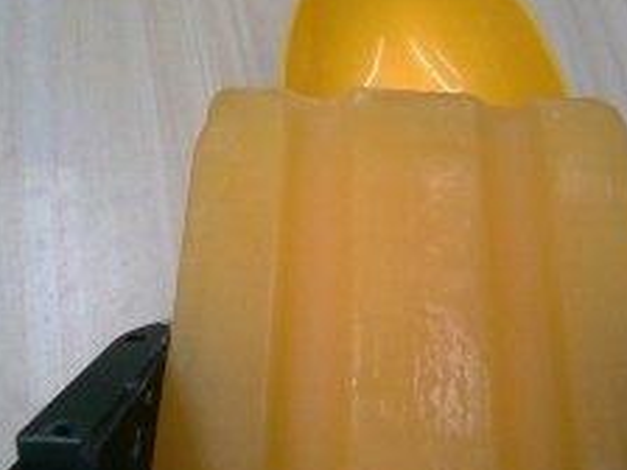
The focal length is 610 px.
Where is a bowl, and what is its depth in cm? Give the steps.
Pixel: (424, 40)
Endpoints: (286, 39), (544, 39)
Span in the image = 544 - 286 = 258 px
Physical span ~ 7.1 cm
Distance from the camera = focal length * physical span / span in the image = 610 * 7.1 / 258 = 16.8 cm
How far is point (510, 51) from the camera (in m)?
0.171
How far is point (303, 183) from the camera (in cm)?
8.6
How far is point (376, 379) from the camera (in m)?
0.077
